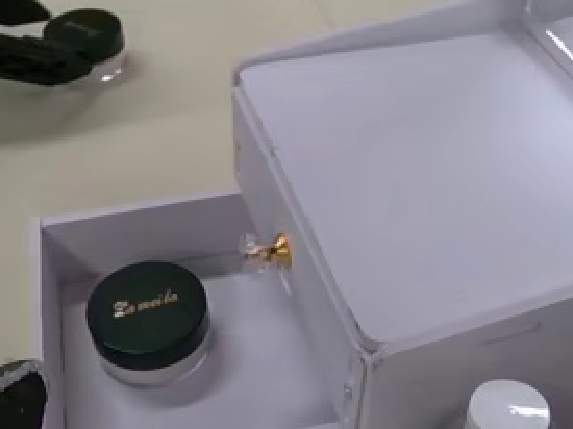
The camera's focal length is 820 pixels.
Prompt: At what distance from the camera does the spot at pixel (196, 259) appear in millimeters? Number only.
Response: 410

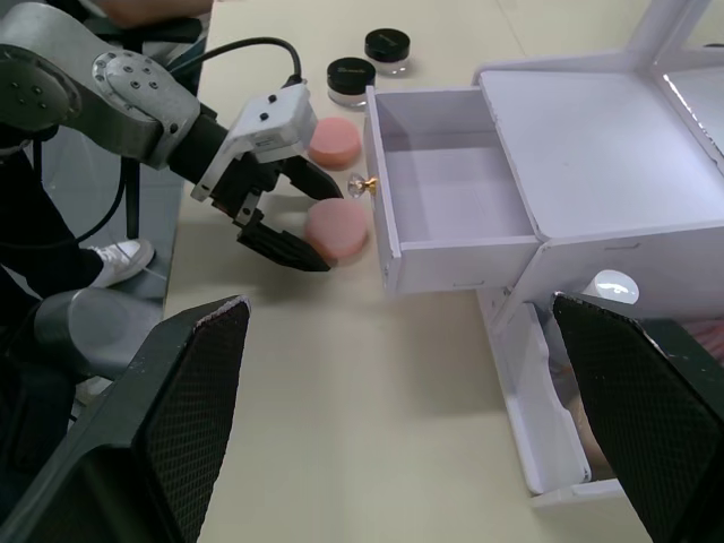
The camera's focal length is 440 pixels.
Prompt: At what distance from the camera does the spot at pixel (182, 463) appear in millimeters? Number only.
Response: 66

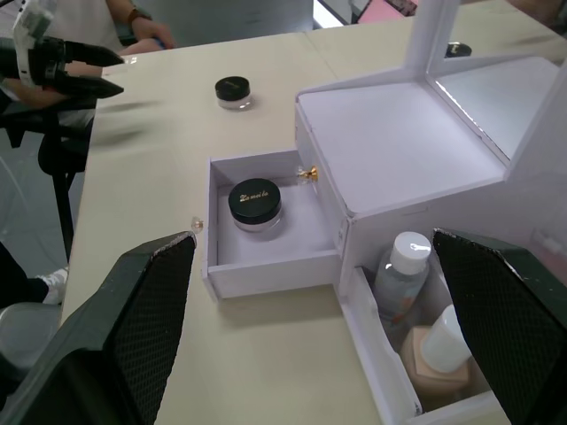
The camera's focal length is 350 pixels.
Prompt: At what distance from the camera does the spot at pixel (80, 214) appear in millimeters? Number only.
Response: 427

